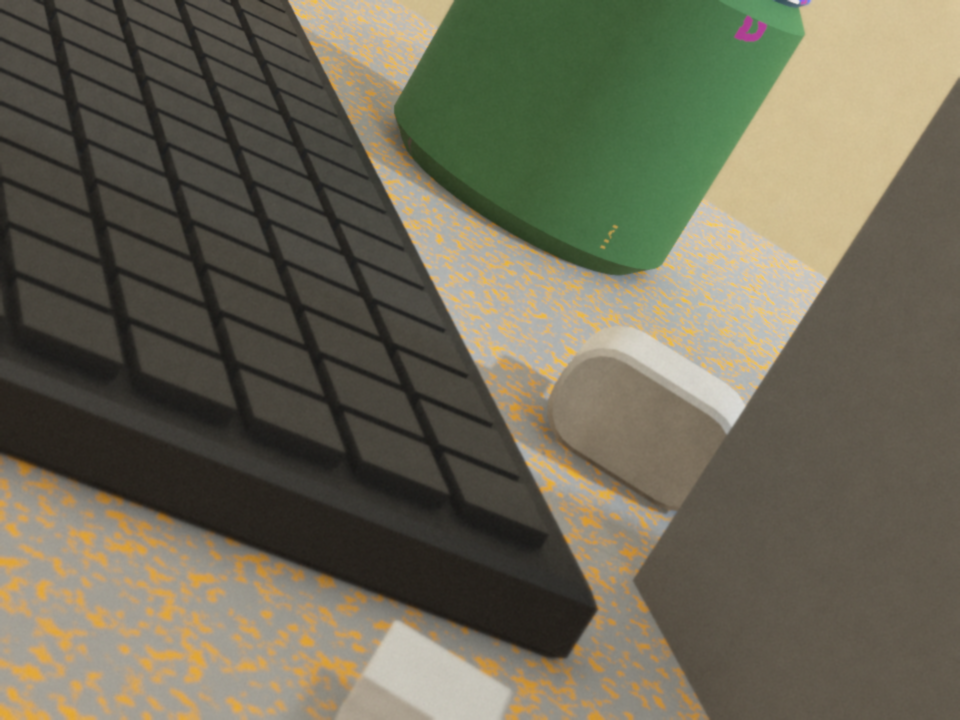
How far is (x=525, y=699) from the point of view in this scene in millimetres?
358

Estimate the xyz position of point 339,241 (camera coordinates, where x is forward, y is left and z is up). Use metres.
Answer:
(0.460, 0.028, 0.023)

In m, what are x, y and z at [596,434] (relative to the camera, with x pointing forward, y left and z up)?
(0.469, -0.023, -0.015)

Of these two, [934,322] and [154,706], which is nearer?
[154,706]

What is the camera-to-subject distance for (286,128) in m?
0.505

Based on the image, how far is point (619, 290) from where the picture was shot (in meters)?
0.607

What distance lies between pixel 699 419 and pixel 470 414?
7.4 centimetres

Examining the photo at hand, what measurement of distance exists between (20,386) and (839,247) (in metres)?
3.444

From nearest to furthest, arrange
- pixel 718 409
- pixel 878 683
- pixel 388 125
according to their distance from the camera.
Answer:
1. pixel 878 683
2. pixel 718 409
3. pixel 388 125

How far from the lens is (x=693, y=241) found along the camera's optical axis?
2.315 ft

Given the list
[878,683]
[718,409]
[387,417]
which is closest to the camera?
[878,683]

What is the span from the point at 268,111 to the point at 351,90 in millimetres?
136

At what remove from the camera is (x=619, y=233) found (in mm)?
599

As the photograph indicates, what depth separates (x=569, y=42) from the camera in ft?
1.900

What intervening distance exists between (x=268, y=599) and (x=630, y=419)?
0.464ft

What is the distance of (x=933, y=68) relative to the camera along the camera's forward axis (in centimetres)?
362.9

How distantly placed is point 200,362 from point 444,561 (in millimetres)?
49

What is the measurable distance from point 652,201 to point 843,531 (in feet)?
0.764

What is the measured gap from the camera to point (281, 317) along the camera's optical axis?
398 millimetres

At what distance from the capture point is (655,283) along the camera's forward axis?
634mm

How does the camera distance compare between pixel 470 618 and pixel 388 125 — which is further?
pixel 388 125

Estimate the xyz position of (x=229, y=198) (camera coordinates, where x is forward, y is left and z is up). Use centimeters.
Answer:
(44.0, 4.7, 3.0)
